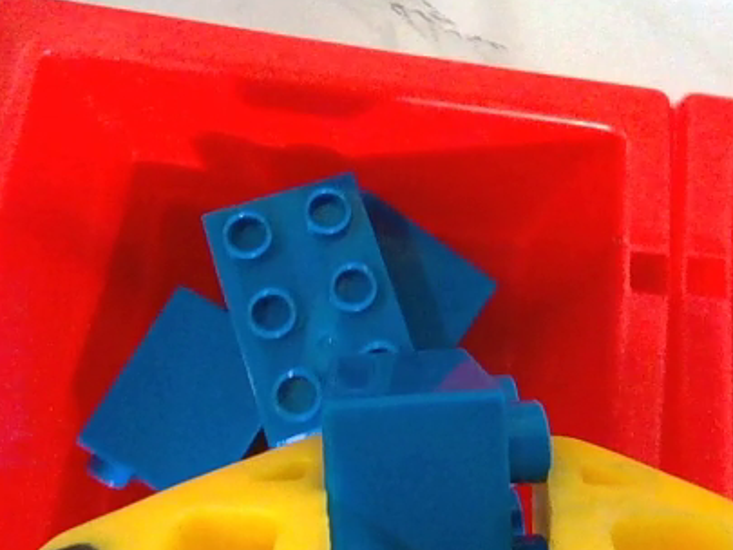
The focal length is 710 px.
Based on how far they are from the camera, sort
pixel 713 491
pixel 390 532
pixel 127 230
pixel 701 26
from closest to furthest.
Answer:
1. pixel 390 532
2. pixel 713 491
3. pixel 127 230
4. pixel 701 26

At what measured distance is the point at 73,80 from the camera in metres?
0.129

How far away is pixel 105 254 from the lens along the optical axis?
16.4 cm

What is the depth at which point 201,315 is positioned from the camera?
0.518ft

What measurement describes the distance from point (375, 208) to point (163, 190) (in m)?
0.055

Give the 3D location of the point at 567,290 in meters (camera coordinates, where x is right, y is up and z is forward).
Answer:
(0.041, -0.003, 0.140)

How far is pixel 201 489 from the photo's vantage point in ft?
0.260

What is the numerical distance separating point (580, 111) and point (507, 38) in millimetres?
98

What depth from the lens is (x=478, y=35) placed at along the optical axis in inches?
8.31

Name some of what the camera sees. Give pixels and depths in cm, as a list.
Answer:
- red translucent plastic bins [312, 132]: 13.9 cm
- blue plastic brick [411, 549]: 7.6 cm

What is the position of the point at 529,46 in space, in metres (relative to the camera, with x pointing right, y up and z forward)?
(0.050, 0.070, 0.211)

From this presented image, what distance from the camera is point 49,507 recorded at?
0.152m

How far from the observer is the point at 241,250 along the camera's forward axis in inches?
5.48

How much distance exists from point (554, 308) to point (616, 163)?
0.037 meters

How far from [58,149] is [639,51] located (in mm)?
168

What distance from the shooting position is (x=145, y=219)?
0.605 ft

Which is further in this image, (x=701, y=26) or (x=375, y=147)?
(x=701, y=26)

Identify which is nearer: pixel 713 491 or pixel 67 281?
pixel 713 491
